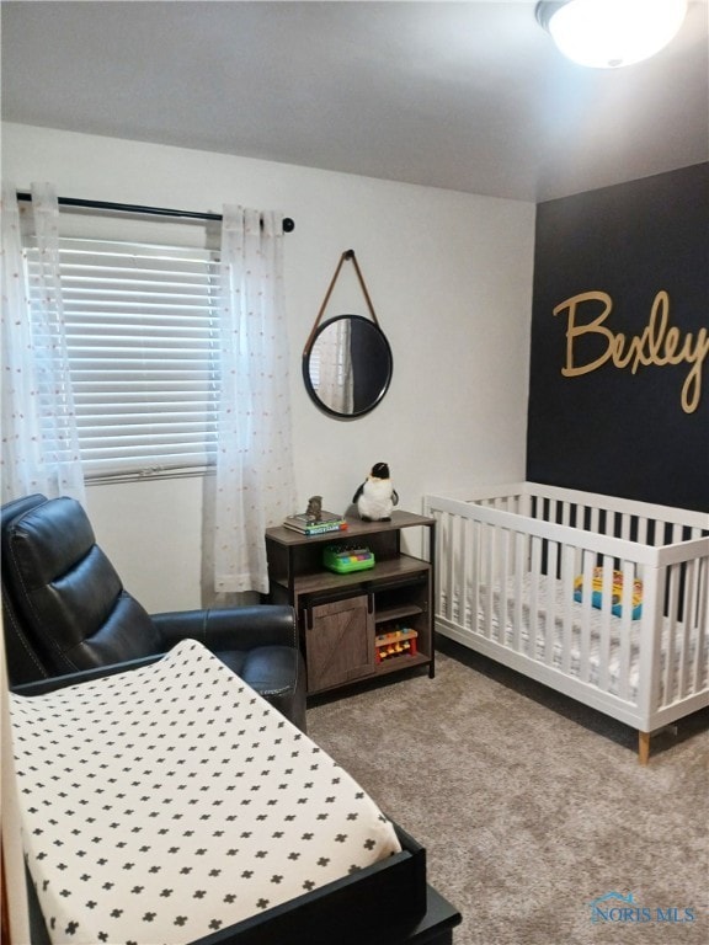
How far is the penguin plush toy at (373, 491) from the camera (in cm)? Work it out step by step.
Opposite edges: (377, 462), (377, 521)
True span ≈ 28.4 cm
Span in the image = 521 - 462 = 59 px
Focal length ≈ 660 px
Distance = focal length * true span / span in the image = 660 * 28.4 / 59 = 317.7 cm
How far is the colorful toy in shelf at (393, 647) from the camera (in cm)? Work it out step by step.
Opposite edges: (374, 649), (417, 639)
True span ≈ 20.9 cm
Span in the image = sqrt((417 - 374)^2 + (649 - 639)^2) = 44 px
Distance = focal length * true span / span in the image = 660 * 20.9 / 44 = 313.5 cm
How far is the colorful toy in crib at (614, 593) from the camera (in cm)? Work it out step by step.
Opposite edges: (575, 578), (642, 604)
True span ≈ 31.3 cm
Span in the image = sqrt((642 - 575)^2 + (604 - 578)^2) = 72 px
Distance = focal length * true span / span in the image = 660 * 31.3 / 72 = 286.9 cm
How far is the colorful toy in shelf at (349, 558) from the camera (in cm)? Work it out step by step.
Opposite edges: (323, 560), (375, 560)
True span ≈ 24.4 cm
Span in the image = 375 - 323 = 52 px
Distance = focal length * true span / span in the image = 660 * 24.4 / 52 = 309.7 cm
